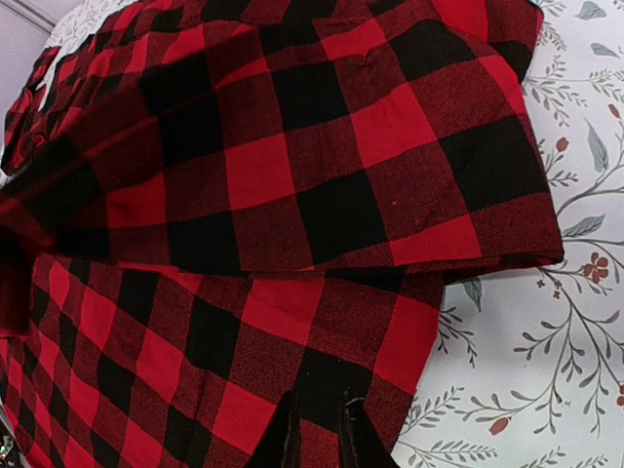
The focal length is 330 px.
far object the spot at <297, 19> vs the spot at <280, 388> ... the spot at <297, 19>
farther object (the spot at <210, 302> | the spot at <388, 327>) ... the spot at <210, 302>
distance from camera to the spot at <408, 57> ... 6.2 in
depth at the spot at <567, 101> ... 5.6 in
